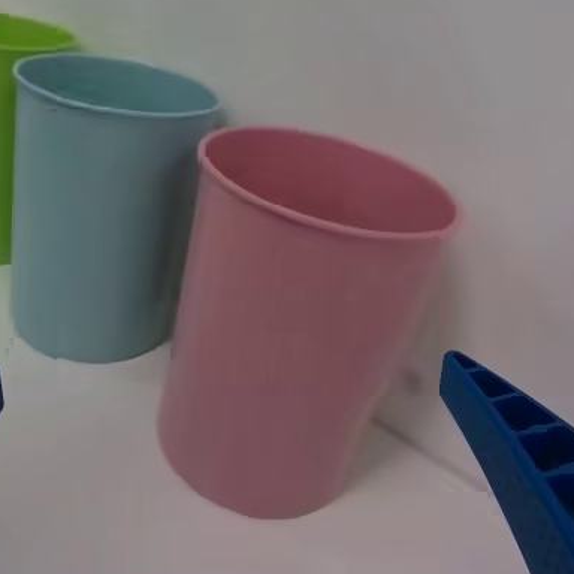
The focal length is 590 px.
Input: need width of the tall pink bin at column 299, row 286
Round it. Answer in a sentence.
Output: The tall pink bin at column 299, row 286 is approximately 14 centimetres in width.
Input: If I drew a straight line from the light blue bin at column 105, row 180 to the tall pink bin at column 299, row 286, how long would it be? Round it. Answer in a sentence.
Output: In the real scene, the light blue bin at column 105, row 180 and the tall pink bin at column 299, row 286 are separated by 17 centimetres, point to point.
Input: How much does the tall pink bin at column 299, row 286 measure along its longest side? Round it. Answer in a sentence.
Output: The overall length of the tall pink bin at column 299, row 286 works out to 26 centimetres.
